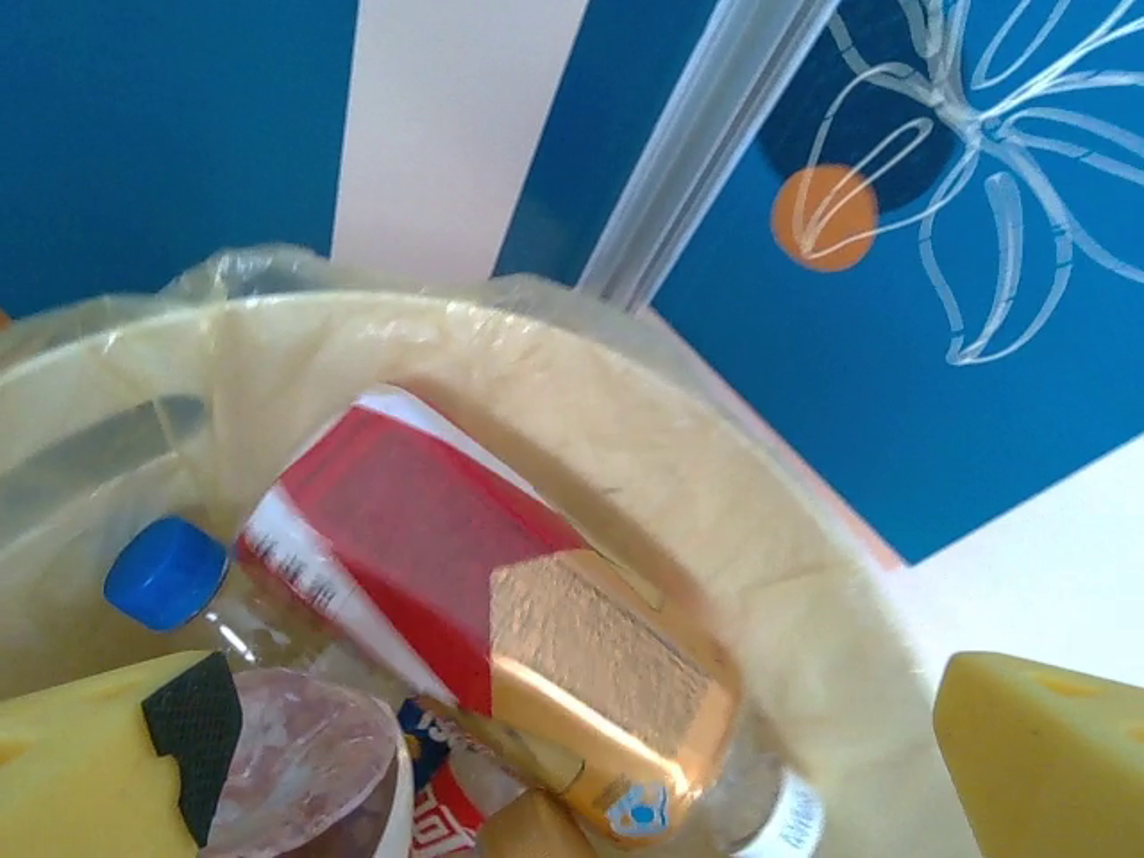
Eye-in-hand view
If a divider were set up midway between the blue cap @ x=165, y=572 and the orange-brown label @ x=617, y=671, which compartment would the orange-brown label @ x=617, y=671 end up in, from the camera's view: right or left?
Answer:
Right
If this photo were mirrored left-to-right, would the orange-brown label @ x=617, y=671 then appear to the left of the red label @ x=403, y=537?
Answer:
Yes
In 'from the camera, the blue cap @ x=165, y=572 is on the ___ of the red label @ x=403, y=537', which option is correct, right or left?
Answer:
Left
